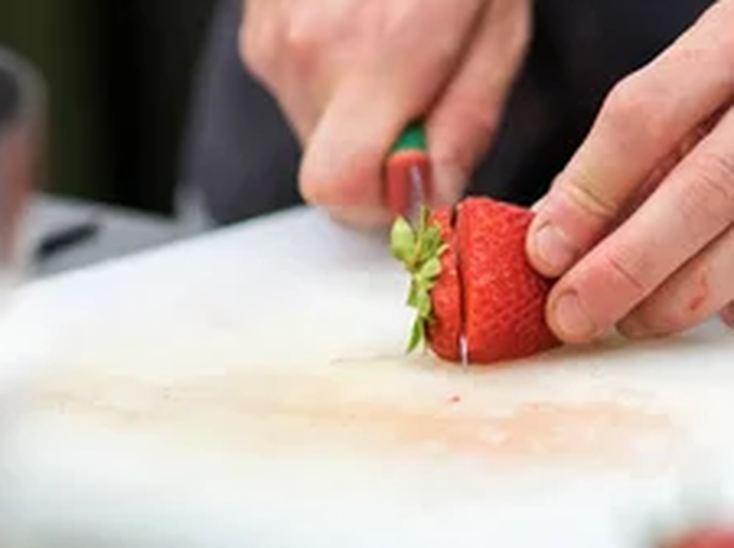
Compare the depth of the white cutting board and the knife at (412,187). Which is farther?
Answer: The knife
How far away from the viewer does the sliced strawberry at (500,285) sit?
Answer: About 1.20 m
